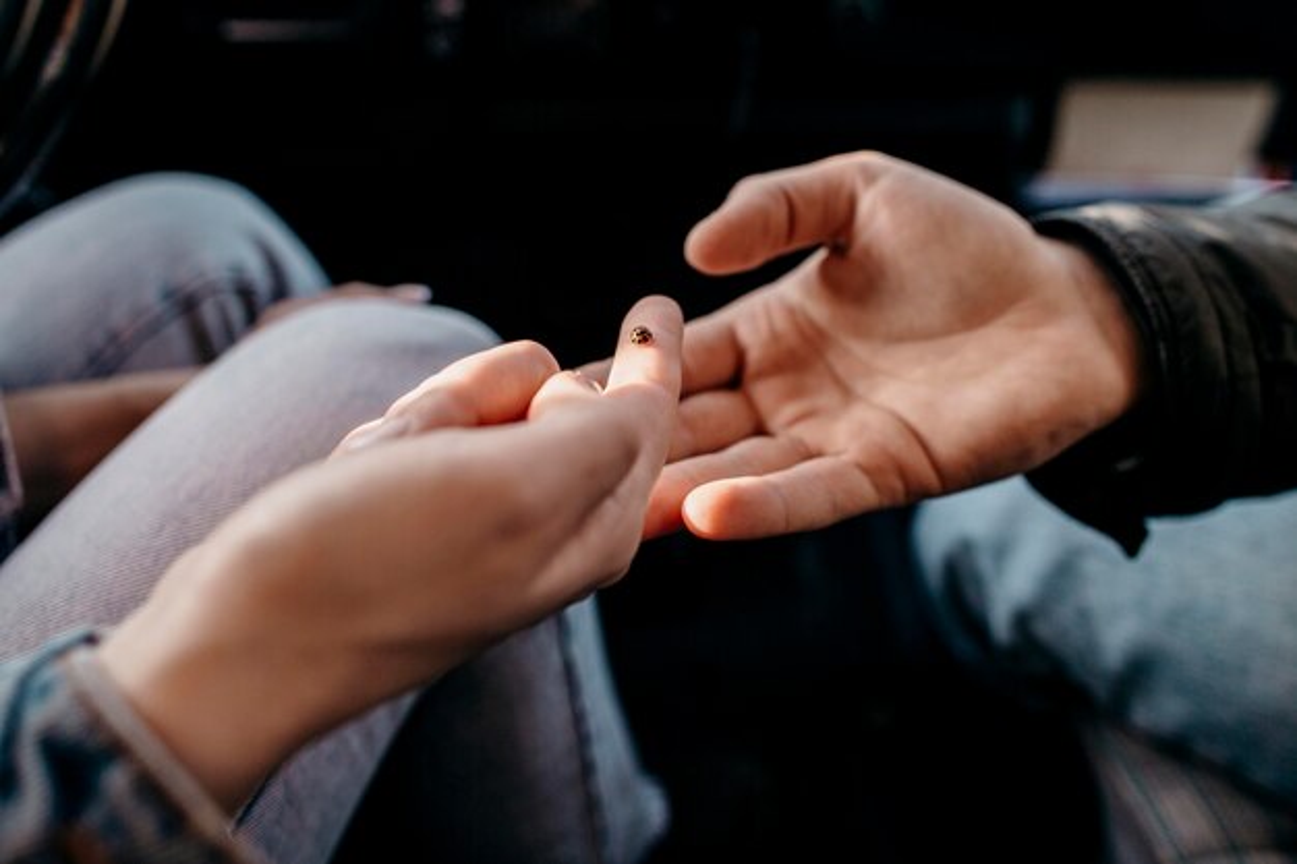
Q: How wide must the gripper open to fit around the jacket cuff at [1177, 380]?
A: approx. 5.1 inches
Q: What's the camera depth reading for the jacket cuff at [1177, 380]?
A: approx. 14.4 inches
